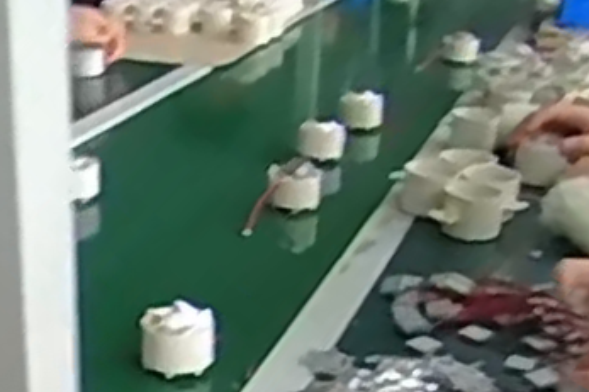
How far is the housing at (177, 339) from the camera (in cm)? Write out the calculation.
Edges: (177, 299), (177, 379)
Real span: about 6.0 cm
Span in the image = 379 - 299 = 80 px
Focal length: about 1090 px
Depth = focal length * real span / span in the image = 1090 * 6.0 / 80 = 81.8 cm
